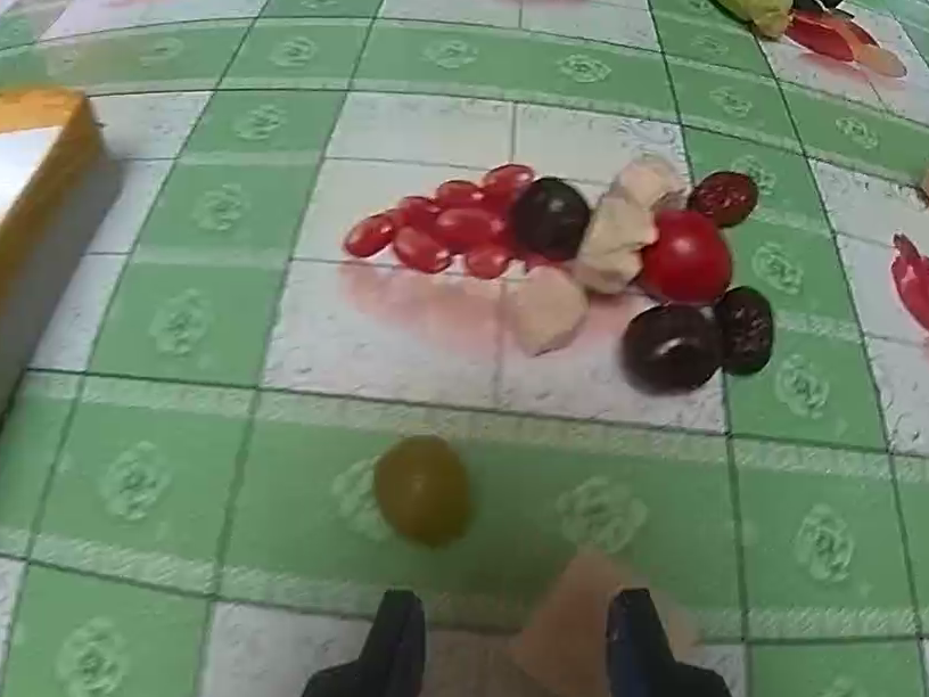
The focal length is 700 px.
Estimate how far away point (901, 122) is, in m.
0.299
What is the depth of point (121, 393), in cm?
18.2
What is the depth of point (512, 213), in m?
0.216
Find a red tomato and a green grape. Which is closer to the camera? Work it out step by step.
Red tomato: at (685, 255), depth ≈ 19.5 cm
Green grape: at (424, 491), depth ≈ 16.0 cm
Comparison: 16.0 < 19.5
Closer to the camera: green grape
